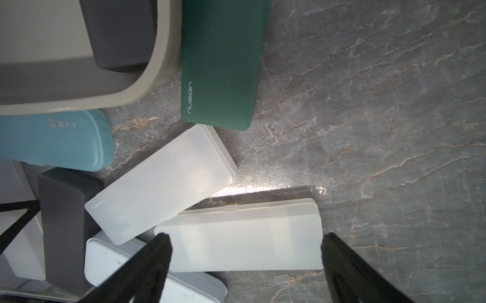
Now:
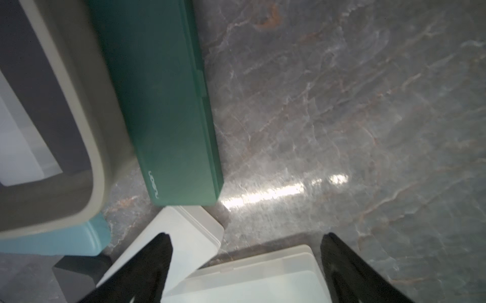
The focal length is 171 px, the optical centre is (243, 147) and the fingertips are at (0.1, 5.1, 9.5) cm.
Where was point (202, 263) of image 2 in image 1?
[209, 195]
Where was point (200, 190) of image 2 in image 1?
[235, 114]
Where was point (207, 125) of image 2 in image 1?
[260, 51]
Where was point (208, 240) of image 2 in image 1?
[226, 169]
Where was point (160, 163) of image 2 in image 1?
[203, 77]
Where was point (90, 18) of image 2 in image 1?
out of view
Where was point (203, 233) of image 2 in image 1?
[224, 162]
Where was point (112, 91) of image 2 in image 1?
out of view
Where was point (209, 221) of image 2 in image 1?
[228, 155]
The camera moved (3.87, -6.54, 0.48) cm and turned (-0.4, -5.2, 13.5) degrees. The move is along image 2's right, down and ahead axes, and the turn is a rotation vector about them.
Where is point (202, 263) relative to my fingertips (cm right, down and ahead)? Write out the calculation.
Same point in image 1: (209, 195)
Lens distortion: small
Without the rotation = (209, 195) rotated by (0.4, 5.2, -13.5) degrees = (237, 198)
Shift in y = 198 - 263 = -65 px
Pixels from centre = 198 - 147 = 51 px
Depth = (focal length * move down - pixels from centre * move ahead) / shift = (171 * (-6.54) - 51 * 0.48) / (-65) = (-1118.34 - 24.48) / (-65) = -1142.82 / (-65) = 17.6 cm
Right of the camera: about -4.3 cm
Down from the camera: about 11.2 cm
From the fingertips = (right, down, depth) - fingertips = (-4.3, 11.2, 17.6) - (0.1, 5.1, 9.5) = (-4.4, 6.1, 8.1) cm
Between the fingers? no
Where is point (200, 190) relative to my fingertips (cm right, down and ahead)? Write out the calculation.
Same point in image 1: (235, 114)
Lens distortion: small
Without the rotation = (235, 114) rotated by (0.4, 5.2, -13.5) degrees = (243, 114)
Shift in y = 114 - 190 = -76 px
Pixels from centre = 114 - 147 = -33 px
Depth = (focal length * move down - pixels from centre * move ahead) / shift = (171 * (-6.54) - (-33) * 0.48) / (-76) = (-1118.34 - (-15.84)) / (-76) = -1102.5 / (-76) = 14.5 cm
Right of the camera: about -3.7 cm
Down from the camera: about 3.4 cm
From the fingertips = (right, down, depth) - fingertips = (-3.7, 3.4, 14.5) - (0.1, 5.1, 9.5) = (-3.8, -1.7, 5.0) cm
Between the fingers? no
